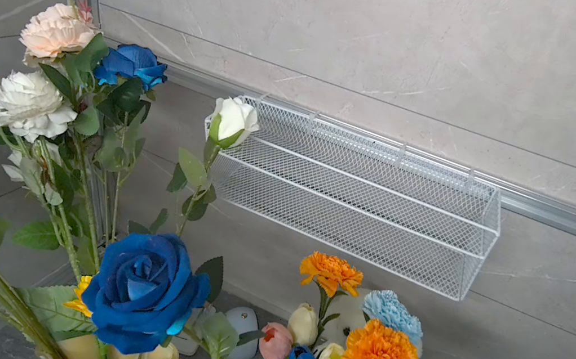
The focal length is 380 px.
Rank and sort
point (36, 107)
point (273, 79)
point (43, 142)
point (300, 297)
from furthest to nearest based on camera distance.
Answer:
1. point (300, 297)
2. point (273, 79)
3. point (43, 142)
4. point (36, 107)

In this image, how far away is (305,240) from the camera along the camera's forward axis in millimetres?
743

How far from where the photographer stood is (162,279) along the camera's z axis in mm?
240

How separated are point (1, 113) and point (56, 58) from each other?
0.076 metres

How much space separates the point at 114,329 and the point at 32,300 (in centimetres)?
29.9

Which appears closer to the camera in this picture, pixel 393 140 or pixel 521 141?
pixel 521 141

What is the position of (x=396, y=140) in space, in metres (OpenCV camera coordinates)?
(0.174, -0.057, 0.580)

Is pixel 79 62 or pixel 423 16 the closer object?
pixel 79 62

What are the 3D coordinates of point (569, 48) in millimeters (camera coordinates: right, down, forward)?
(346, -150, 426)

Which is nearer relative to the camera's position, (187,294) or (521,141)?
(187,294)

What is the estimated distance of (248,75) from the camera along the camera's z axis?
66.1cm

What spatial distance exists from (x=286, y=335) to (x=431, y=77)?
374 millimetres

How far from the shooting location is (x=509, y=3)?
0.439 metres

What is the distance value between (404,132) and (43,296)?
1.666 feet

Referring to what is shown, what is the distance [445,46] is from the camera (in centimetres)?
49.3

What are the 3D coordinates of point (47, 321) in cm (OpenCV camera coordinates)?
(-27.0, 15.3, 46.8)

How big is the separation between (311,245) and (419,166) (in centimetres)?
27.5

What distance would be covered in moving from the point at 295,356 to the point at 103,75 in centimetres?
36.9

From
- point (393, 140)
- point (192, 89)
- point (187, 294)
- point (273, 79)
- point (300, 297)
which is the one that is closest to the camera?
point (187, 294)

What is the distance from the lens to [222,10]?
0.636m

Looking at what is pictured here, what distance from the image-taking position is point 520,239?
544 mm

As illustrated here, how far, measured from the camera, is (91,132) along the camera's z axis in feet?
1.492

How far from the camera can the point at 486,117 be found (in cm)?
50.2
